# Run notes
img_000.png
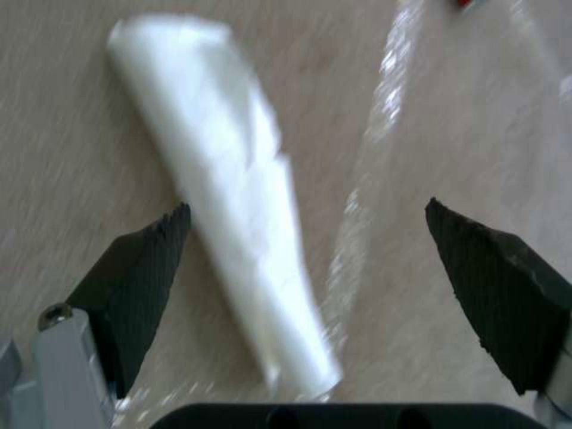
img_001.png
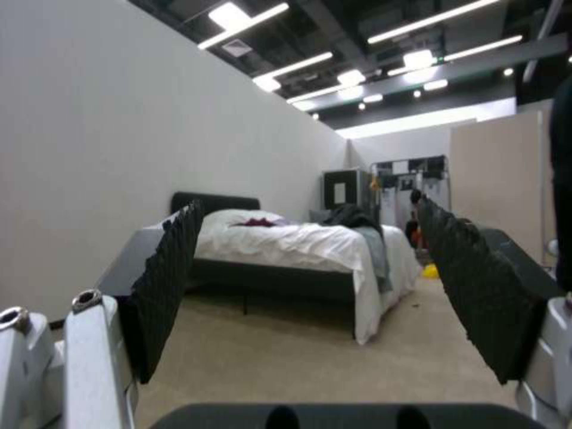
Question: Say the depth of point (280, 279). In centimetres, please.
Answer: 217.4

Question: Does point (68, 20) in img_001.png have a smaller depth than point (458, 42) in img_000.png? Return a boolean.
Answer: False

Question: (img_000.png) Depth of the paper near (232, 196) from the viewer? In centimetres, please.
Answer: 22.2

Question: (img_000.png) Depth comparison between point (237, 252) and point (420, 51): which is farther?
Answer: point (420, 51)

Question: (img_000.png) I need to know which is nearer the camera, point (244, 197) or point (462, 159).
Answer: point (244, 197)

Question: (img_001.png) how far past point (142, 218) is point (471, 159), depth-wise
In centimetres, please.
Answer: 225.9

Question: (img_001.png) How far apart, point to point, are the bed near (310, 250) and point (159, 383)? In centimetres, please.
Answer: 109.6

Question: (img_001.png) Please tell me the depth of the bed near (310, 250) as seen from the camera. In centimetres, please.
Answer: 203.0

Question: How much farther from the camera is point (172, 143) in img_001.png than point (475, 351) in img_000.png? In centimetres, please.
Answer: 243.7

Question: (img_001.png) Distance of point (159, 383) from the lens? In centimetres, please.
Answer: 139.9

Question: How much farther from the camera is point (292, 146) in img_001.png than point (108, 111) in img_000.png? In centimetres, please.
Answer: 451.0

